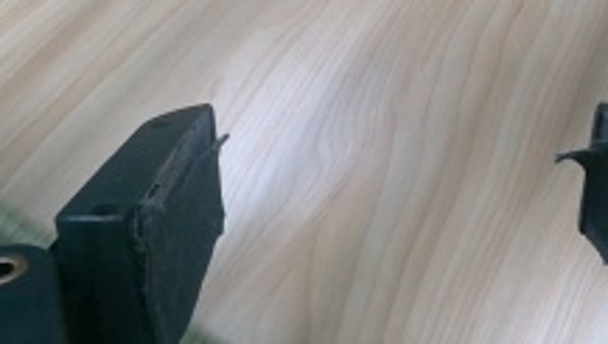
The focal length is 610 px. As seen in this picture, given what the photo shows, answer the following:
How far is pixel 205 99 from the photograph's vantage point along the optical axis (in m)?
0.34

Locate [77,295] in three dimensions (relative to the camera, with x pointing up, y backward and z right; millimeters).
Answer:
(-15, -76, -27)

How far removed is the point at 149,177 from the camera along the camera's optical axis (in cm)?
8.2

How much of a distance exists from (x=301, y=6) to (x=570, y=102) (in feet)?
0.55

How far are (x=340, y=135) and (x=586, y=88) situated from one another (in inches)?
5.54

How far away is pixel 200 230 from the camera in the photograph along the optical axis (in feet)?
0.32

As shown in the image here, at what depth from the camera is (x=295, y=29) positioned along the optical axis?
0.36m

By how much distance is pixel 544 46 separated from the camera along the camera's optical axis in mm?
341

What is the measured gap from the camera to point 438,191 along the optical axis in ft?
0.98

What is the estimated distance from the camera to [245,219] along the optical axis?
0.30 metres

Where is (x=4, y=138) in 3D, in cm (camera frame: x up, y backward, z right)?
(1.8, -33.5, -15.7)

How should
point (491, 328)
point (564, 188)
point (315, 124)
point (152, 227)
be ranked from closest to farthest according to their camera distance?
point (152, 227)
point (491, 328)
point (564, 188)
point (315, 124)

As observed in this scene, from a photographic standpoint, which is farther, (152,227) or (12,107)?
(12,107)

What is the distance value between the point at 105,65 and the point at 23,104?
0.05 meters

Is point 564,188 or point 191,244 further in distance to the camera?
point 564,188

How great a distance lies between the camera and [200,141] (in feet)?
0.32

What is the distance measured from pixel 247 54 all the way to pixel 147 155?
273 mm

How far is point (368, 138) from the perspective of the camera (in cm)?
31.8

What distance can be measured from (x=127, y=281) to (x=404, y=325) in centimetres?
21.2

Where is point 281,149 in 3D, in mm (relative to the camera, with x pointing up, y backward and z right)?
(12, -319, -11)

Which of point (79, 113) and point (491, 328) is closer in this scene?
point (491, 328)

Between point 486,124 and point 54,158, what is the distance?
226mm

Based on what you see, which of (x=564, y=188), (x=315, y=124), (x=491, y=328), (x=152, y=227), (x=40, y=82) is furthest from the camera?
(x=40, y=82)
